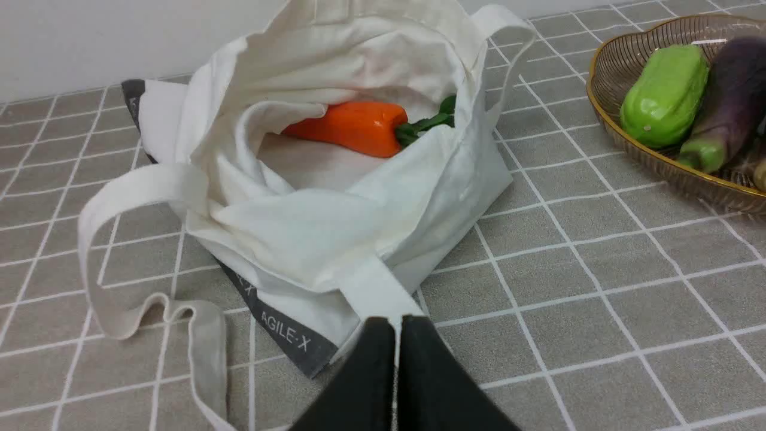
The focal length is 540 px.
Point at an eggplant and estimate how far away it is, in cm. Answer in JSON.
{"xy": [732, 108], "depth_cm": 35.7}
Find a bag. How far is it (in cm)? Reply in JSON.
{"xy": [328, 225], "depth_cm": 27.3}
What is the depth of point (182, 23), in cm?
52.1
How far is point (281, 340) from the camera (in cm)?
28.6
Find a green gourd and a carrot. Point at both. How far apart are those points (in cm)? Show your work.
Green gourd: at (658, 111), depth ≈ 36.2 cm
Carrot: at (365, 126), depth ≈ 39.0 cm
Offset across the image ≈ 19.6 cm
Depth offset = 39.0 - 36.2 = 2.8 cm
Total distance = √(offset across the image² + depth offset²) = √(19.6² + 2.8²) = 19.8 cm
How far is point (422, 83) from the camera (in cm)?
39.0
